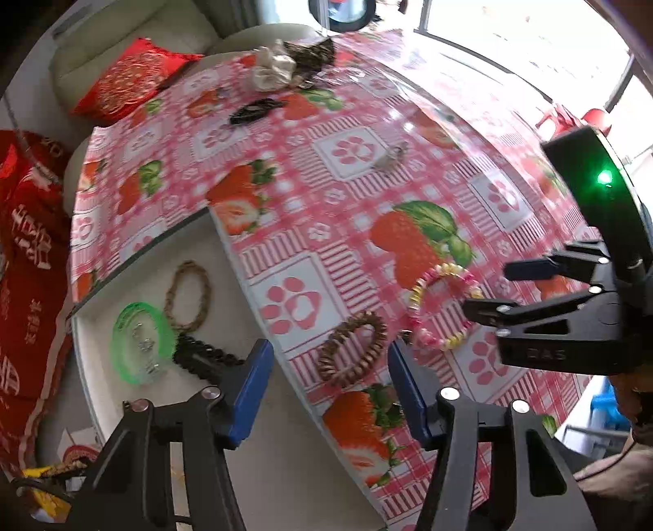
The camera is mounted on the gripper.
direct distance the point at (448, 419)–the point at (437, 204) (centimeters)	20.7
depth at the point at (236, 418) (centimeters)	6.9
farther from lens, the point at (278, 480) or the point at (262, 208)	point at (262, 208)
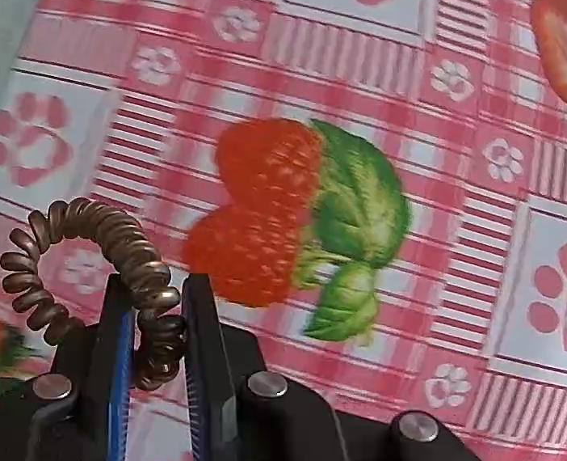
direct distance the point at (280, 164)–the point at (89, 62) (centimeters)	9.9
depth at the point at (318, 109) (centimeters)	20.2
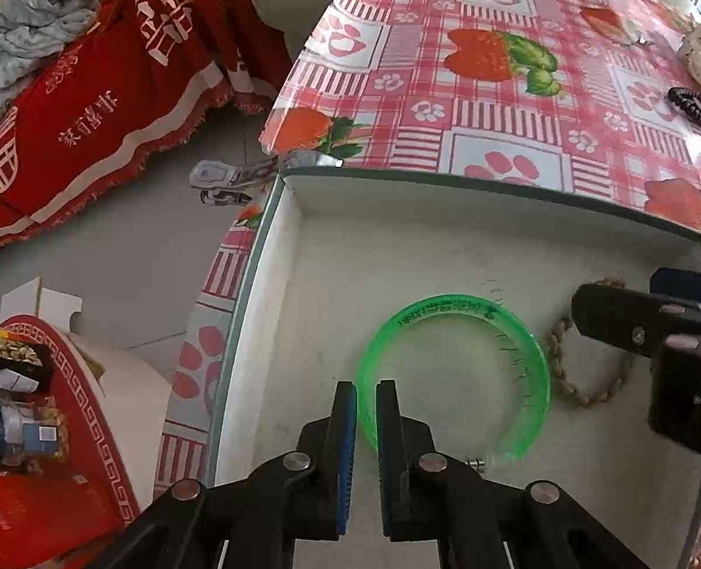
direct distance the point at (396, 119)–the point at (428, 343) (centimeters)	13.3
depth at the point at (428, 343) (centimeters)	14.4
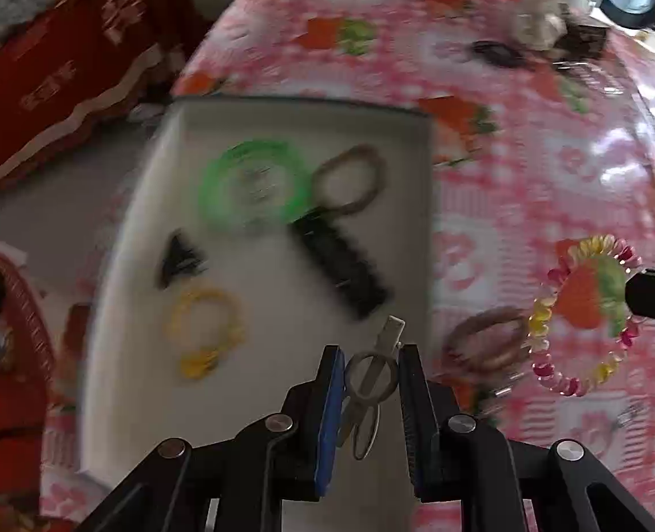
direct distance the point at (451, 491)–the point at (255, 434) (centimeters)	4.7
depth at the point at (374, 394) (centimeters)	13.0
